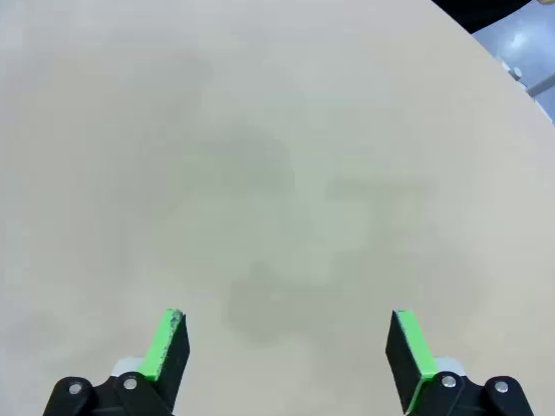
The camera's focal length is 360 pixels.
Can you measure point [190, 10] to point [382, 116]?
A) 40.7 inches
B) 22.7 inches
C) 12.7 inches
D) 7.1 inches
D)

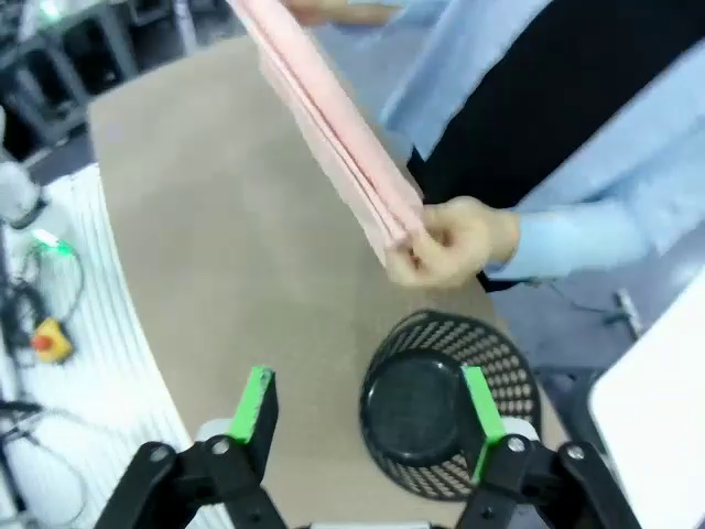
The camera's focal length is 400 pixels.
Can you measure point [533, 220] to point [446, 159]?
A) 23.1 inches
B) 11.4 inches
B)

